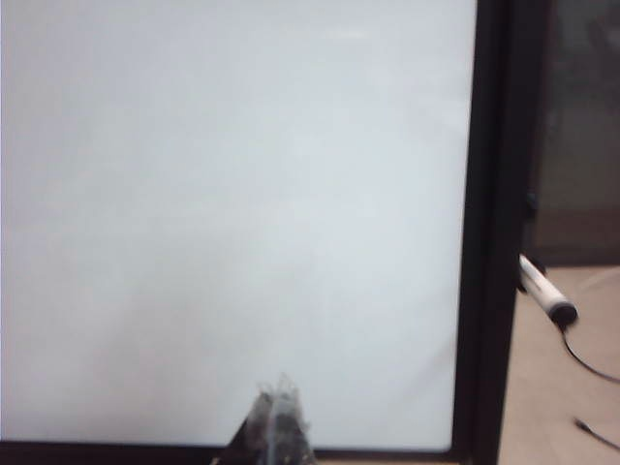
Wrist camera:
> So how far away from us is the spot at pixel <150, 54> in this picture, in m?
0.282 m
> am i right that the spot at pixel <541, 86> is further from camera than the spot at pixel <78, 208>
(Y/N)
N
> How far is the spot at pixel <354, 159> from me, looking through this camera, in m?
0.294 m
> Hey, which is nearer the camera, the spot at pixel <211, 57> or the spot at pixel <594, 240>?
the spot at pixel <211, 57>
